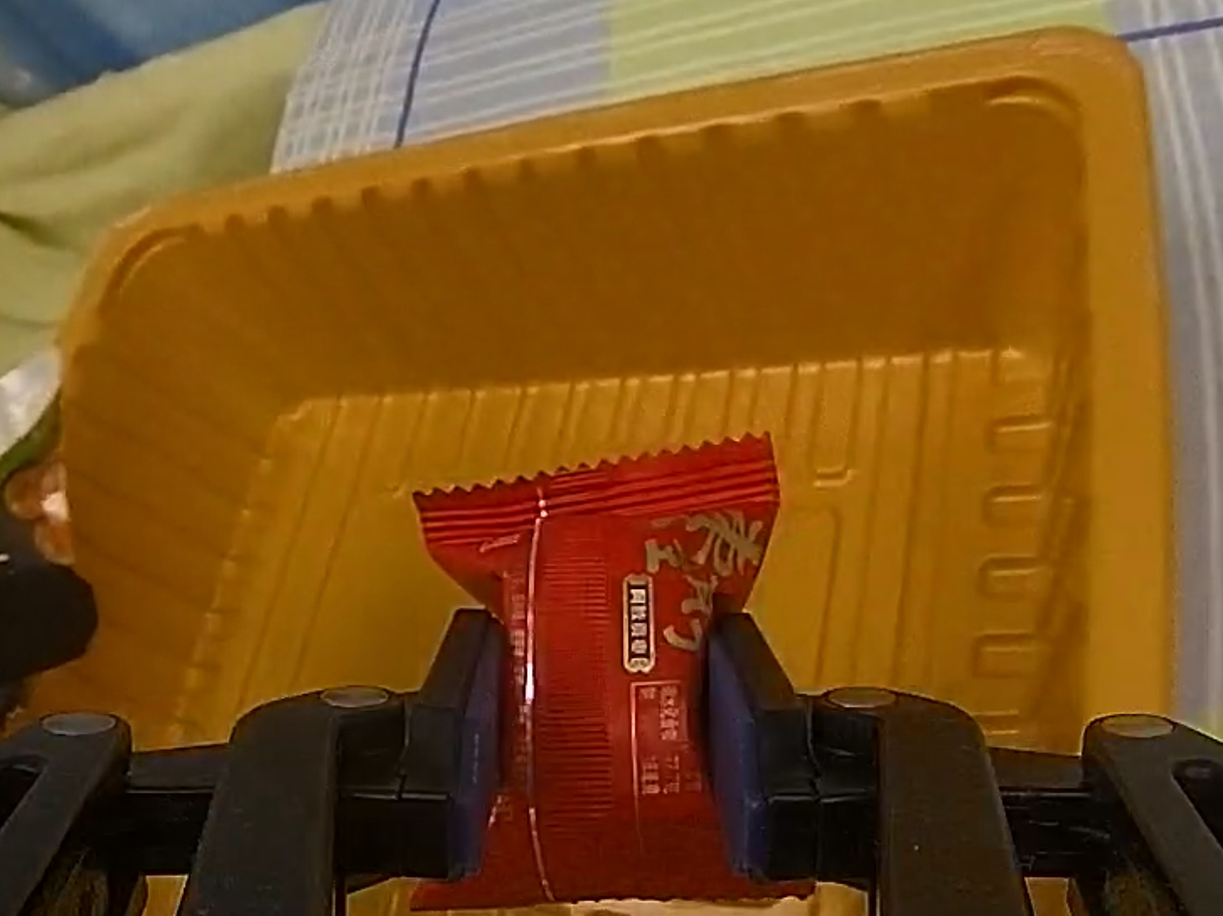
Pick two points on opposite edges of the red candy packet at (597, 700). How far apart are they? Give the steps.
Physical size ≈ 5.0 cm
Opposite edges: (580, 467), (612, 900)
Size in pixels = √((612 − 580)² + (900 − 467)²) = 434 px
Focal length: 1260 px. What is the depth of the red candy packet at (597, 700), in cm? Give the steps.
Depth = focal length × physical size / size in pixels = 1260 × 5.0 / 434 = 14.5 cm
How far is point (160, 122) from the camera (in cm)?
94.4
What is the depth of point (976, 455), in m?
0.253
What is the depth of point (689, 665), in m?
0.133
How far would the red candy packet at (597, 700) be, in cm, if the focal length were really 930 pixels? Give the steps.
Depth = focal length × physical size / size in pixels = 930 × 5.0 / 434 = 10.7 cm
